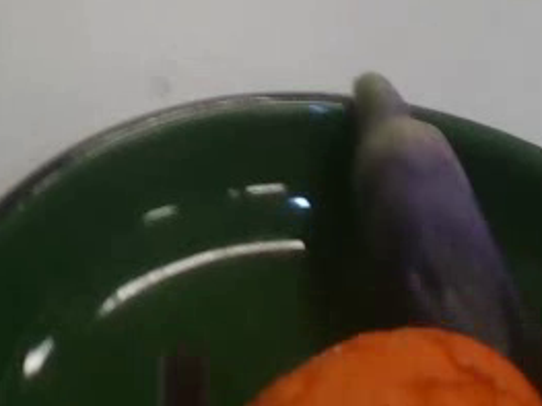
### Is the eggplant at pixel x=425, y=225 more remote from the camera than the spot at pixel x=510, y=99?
No

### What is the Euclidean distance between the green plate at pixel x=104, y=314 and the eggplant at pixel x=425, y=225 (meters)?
0.085 meters

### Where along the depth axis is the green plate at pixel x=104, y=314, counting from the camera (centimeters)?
32.0 centimeters

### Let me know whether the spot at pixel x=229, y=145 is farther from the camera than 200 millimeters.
Yes

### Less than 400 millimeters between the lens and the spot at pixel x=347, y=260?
Yes

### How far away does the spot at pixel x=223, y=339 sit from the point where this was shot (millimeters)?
326 millimeters

